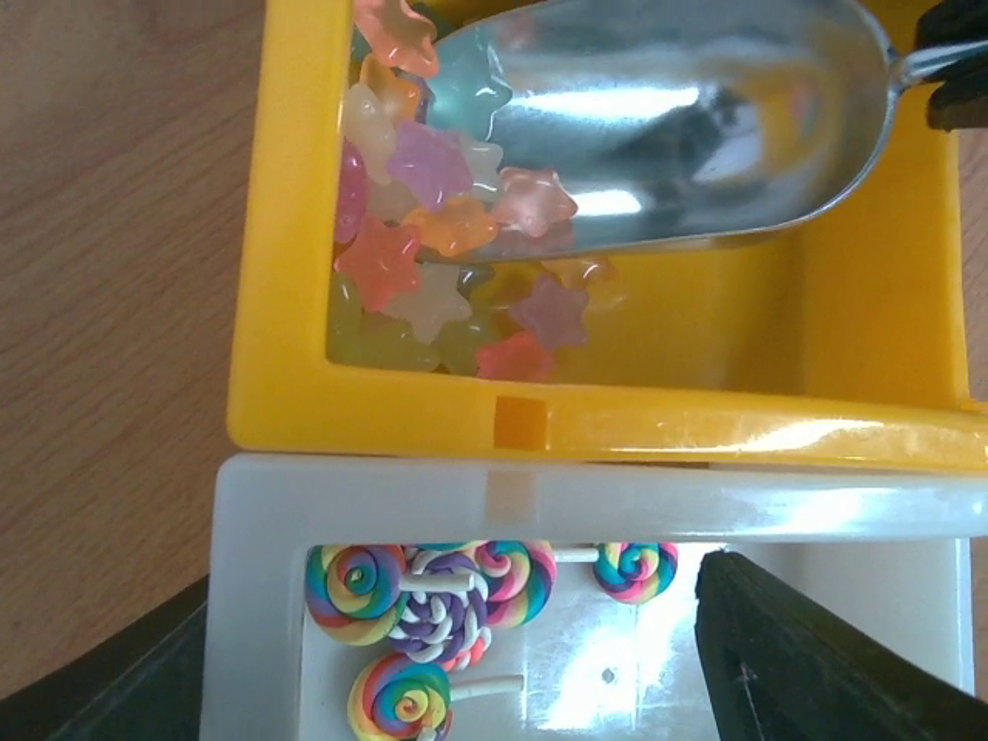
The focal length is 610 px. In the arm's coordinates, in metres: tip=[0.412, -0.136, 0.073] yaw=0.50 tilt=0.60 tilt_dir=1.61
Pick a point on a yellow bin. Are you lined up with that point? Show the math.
Yellow bin: at (805, 346)
Spot straight below the gripper: (437, 544)
Offset right in the image ≈ 0.116 m
Offset up in the image ≈ 0.051 m
Image right, in the arm's axes = (cos(yaw), sin(yaw)) = (cos(0.50), sin(0.50)) = (0.878, 0.479)
Image up, in the arm's axes = (-sin(yaw), cos(yaw)) = (-0.479, 0.878)
Move = offset right × image right + offset up × image up = 0.116 × (0.878, 0.479) + 0.051 × (-0.479, 0.878) = (0.077, 0.100) m
Target = tip + move = (0.412, -0.136) + (0.077, 0.100) = (0.489, -0.036) m
Length of the move = √(0.077² + 0.100²) = 0.126 m
Lined up (within 0.02 m)? 0.126 ≥ 0.02, so no
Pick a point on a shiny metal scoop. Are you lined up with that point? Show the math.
Shiny metal scoop: at (687, 119)
Spot straight below the gripper: (437, 544)
Offset right in the image ≈ 0.051 m
Offset up in the image ≈ 0.094 m
Image right, in the arm's axes = (cos(yaw), sin(yaw)) = (cos(0.50), sin(0.50)) = (0.878, 0.479)
Image up, in the arm's axes = (-sin(yaw), cos(yaw)) = (-0.479, 0.878)
Move = offset right × image right + offset up × image up = 0.051 × (0.878, 0.479) + 0.094 × (-0.479, 0.878) = (0.000, 0.107) m
Target = tip + move = (0.412, -0.136) + (0.000, 0.107) = (0.412, -0.029) m
Length of the move = √(0.000² + 0.107²) = 0.107 m
Lined up (within 0.02 m)? 0.107 ≥ 0.02, so no
